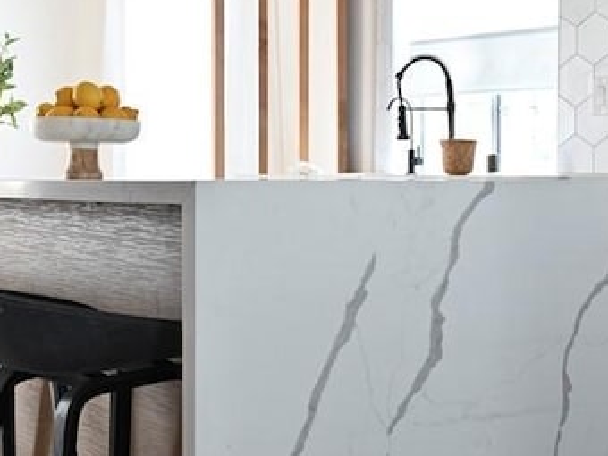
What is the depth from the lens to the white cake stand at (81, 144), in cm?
303.7
